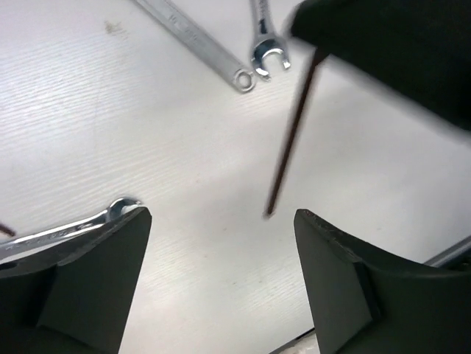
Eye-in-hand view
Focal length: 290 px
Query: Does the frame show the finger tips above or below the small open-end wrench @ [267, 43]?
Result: Below
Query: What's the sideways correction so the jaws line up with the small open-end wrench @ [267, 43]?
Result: 4.4 cm right
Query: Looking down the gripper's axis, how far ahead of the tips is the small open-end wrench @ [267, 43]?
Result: About 24.9 cm
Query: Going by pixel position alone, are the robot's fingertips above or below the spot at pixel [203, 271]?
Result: Above
